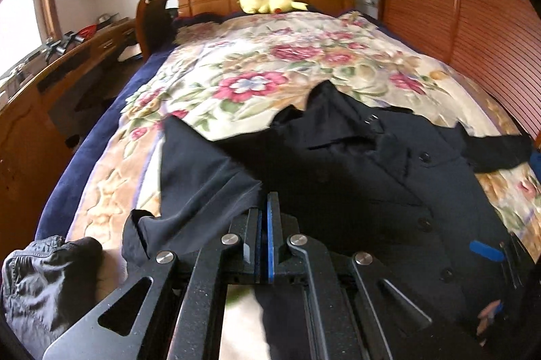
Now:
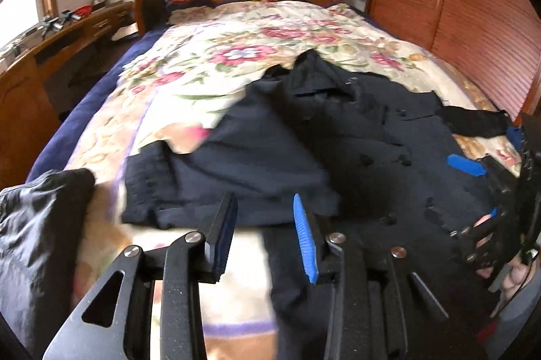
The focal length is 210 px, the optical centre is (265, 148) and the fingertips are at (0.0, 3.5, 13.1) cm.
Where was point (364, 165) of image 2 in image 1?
[382, 237]
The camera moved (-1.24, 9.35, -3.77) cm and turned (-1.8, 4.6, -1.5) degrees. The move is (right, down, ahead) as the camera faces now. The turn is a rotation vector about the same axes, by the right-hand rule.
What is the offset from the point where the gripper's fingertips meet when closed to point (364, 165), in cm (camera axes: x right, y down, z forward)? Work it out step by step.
In image 1: (382, 237)
Lens distortion: too large to triangulate
Depth by eye: about 28.6 cm
Right of the camera: about 14.7 cm
Down from the camera: about 2.5 cm
Offset = (right, down, depth) - fingertips = (14.7, 2.5, 28.6) - (0.0, 3.5, 13.1) = (14.7, -1.0, 15.5) cm
If I closed now, would that point be between the fingertips? no
